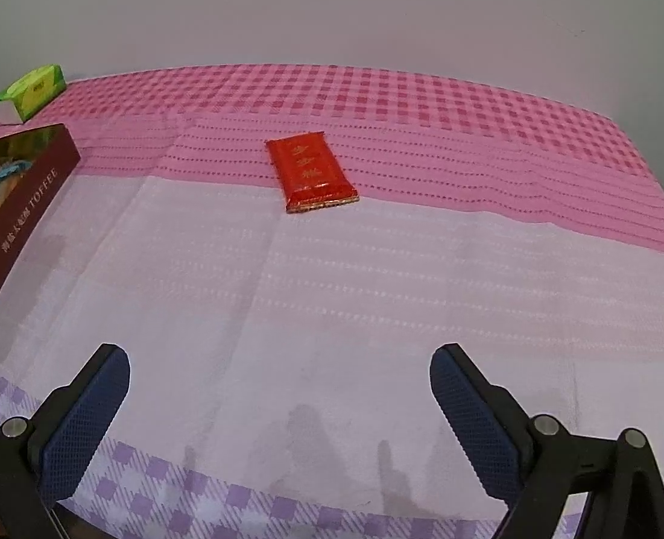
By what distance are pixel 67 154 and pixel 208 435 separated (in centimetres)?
36.5

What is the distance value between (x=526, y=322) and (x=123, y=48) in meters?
0.716

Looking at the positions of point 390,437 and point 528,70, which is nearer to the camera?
point 390,437

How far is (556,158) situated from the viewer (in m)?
0.364

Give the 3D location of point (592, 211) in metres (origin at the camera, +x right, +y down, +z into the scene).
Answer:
(0.273, -0.052, 0.312)

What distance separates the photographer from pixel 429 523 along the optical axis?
6.48 inches

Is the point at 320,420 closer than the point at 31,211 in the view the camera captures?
Yes

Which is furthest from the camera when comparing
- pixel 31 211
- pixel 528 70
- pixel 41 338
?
pixel 528 70

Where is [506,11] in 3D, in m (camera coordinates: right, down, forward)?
(0.258, -0.343, 0.378)

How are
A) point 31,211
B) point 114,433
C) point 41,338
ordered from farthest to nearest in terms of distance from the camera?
point 31,211 → point 41,338 → point 114,433

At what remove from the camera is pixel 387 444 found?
0.194m

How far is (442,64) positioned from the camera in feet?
1.532

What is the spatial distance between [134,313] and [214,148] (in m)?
0.206

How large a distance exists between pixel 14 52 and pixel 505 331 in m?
1.011

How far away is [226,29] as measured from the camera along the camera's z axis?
1.536ft

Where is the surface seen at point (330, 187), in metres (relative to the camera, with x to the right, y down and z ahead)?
(0.000, -0.070, 0.310)

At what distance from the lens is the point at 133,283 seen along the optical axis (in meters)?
0.257

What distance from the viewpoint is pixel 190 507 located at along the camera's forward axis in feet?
0.542

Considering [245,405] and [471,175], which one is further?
[471,175]

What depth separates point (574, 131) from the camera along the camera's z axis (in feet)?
1.339

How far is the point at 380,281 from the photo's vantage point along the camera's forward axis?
10.36 inches

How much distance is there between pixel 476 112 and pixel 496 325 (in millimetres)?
301

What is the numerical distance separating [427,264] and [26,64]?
2.964 ft
